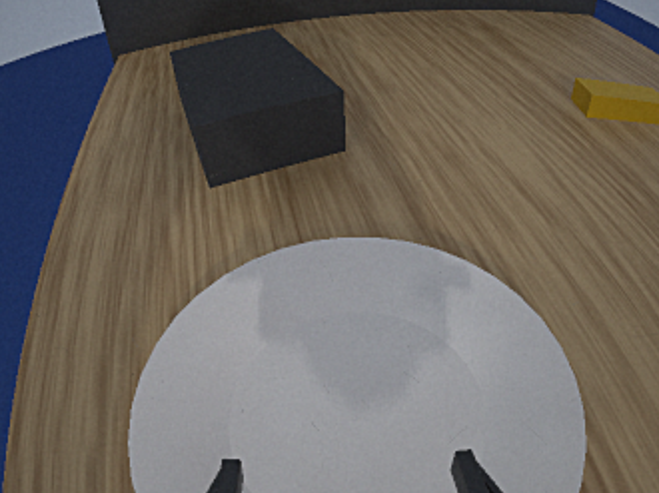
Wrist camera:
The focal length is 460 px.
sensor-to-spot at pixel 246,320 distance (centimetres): 24.8
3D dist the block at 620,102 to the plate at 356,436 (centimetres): 43.5
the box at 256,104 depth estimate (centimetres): 33.0
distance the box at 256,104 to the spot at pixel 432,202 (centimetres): 14.8
